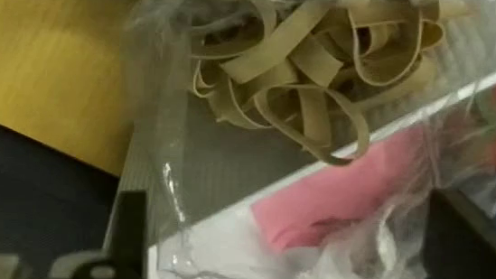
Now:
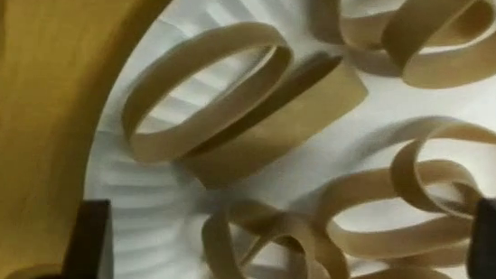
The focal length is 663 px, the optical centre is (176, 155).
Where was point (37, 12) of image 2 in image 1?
out of view
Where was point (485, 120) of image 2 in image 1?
out of view
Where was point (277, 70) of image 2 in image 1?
out of view
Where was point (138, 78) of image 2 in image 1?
out of view
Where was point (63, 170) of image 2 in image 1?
out of view
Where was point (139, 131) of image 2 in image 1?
out of view
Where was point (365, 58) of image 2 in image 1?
out of view
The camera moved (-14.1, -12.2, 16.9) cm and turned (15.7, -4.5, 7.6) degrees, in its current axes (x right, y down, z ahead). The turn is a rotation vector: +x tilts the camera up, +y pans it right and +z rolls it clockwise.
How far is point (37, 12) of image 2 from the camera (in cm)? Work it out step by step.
Same point in image 1: out of view, so can't triangulate
Depth by eye ≈ 20.1 cm
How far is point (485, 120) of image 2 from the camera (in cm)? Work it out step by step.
Same point in image 1: out of view, so can't triangulate
Depth by eye ≈ 20.2 cm
